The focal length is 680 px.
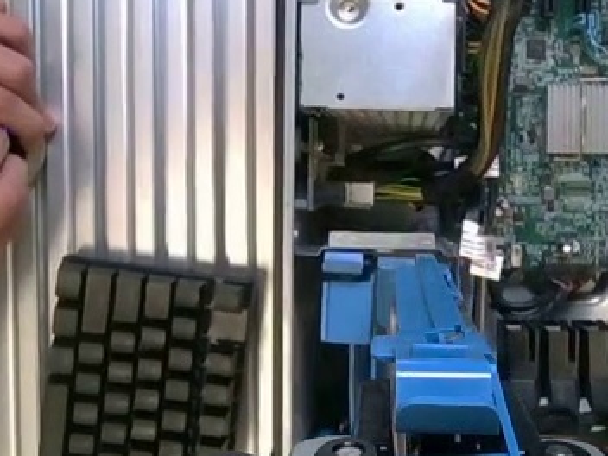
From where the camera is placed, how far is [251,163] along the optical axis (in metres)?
0.452

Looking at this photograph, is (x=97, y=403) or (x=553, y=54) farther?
(x=97, y=403)

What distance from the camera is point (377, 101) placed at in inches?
10.64

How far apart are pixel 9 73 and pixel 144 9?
9.5 centimetres

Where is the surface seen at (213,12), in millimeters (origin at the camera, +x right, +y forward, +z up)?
(-59, 450, 142)

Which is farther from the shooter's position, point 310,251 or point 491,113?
point 491,113

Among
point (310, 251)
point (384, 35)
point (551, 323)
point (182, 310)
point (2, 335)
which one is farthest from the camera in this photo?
point (2, 335)

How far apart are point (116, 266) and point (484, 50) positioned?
0.266 metres

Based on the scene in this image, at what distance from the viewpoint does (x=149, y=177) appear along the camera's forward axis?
0.464 m

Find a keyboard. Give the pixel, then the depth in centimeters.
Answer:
[144, 377], 43.7 centimeters

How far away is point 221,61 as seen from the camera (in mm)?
451

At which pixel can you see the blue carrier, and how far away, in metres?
(446, 437), 0.117 metres

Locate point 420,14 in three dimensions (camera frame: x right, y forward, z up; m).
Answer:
(0.046, 0.264, 0.085)

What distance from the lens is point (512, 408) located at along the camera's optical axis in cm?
12.4

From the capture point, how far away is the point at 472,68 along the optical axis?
1.246 feet

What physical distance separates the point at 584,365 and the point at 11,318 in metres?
0.369

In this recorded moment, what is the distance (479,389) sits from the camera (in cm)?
12.2

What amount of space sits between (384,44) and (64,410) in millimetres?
314

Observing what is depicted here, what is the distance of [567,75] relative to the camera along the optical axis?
39.7 centimetres
